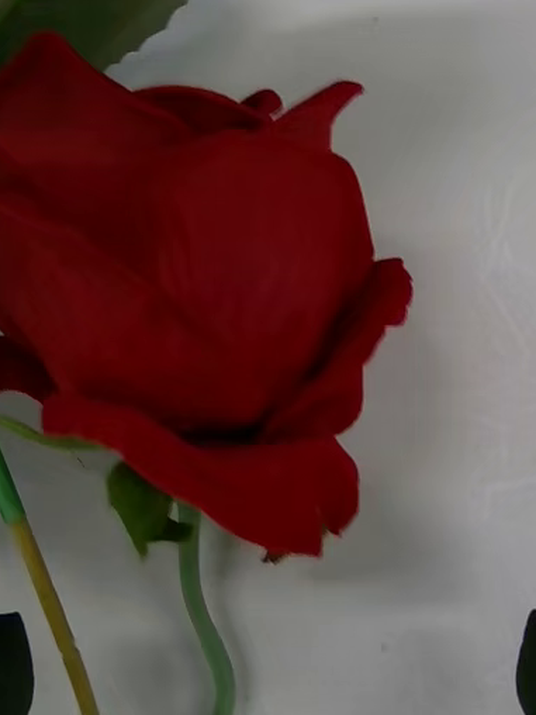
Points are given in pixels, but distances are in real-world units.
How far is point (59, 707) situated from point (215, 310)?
0.361 ft

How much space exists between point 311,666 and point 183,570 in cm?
3.6

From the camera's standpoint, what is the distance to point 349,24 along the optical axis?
0.474 ft

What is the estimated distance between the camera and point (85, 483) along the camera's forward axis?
135 mm

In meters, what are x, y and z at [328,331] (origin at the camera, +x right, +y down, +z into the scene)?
(0.010, -0.004, 0.095)

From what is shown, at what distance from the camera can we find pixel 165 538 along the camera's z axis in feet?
0.309

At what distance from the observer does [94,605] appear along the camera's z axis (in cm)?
13.1

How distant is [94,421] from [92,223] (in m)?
0.028

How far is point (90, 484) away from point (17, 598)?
33 mm

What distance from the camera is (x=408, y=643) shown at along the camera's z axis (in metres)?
0.123

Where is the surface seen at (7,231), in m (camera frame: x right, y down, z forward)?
(-0.036, -0.017, 0.075)

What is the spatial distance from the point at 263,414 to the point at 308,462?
13 mm

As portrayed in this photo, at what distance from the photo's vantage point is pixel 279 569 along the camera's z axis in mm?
128

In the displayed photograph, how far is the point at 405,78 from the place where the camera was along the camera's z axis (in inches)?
5.55

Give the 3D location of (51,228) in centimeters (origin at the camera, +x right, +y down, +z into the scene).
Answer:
(-2.8, -1.7, 7.1)

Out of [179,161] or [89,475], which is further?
[89,475]

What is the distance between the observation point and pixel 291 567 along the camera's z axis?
5.02 inches

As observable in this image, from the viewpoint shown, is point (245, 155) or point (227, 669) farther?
point (227, 669)

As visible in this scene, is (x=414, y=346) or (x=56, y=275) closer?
(x=56, y=275)

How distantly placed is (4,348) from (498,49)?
0.138 metres

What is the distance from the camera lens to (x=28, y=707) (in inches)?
3.75
